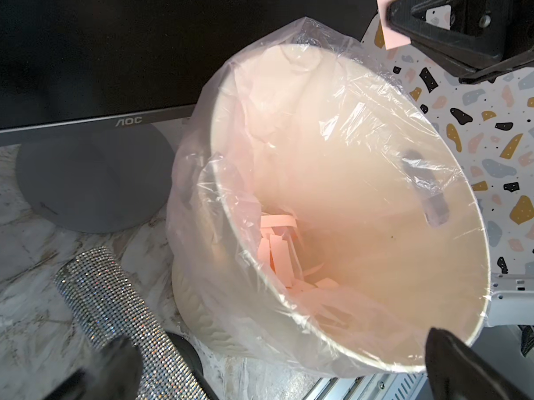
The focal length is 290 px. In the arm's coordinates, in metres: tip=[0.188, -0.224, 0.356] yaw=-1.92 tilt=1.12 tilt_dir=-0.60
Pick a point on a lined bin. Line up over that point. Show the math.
Lined bin: pixel (359, 214)
Where the gripper would land: (190, 370)
Error right in the picture ~ 0.184 m
Error up in the picture ~ 0.159 m
Picture right, in the arm's axes = (cos(yaw), sin(yaw)) = (cos(-1.92), sin(-1.92)) = (-0.342, -0.940)
Picture up, in the arm's axes = (-sin(yaw), cos(yaw)) = (0.940, -0.342)
Move = error right * picture right + error up * picture up = 0.184 * (-0.342, -0.940) + 0.159 * (0.940, -0.342) = (0.087, -0.227) m
New position = tip + move = (0.188, -0.224) + (0.087, -0.227) = (0.275, -0.451) m
Length of the move = sqrt(0.087**2 + (-0.227)**2) = 0.243 m
Lined up to begin with (within 0.02 m)? 0.243 >= 0.02, so no
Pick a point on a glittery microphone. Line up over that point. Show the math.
Glittery microphone: pixel (123, 317)
Where the gripper would land: (190, 370)
Error right in the picture ~ -0.048 m
Error up in the picture ~ 0.027 m
Picture right, in the arm's axes = (cos(yaw), sin(yaw)) = (cos(-1.92), sin(-1.92)) = (-0.342, -0.940)
Picture up, in the arm's axes = (-sin(yaw), cos(yaw)) = (0.940, -0.342)
Move = error right * picture right + error up * picture up = -0.048 * (-0.342, -0.940) + 0.027 * (0.940, -0.342) = (0.042, 0.036) m
New position = tip + move = (0.188, -0.224) + (0.042, 0.036) = (0.230, -0.188) m
Length of the move = sqrt(0.042**2 + 0.036**2) = 0.055 m
Lined up to begin with (within 0.02 m)? 0.055 >= 0.02, so no
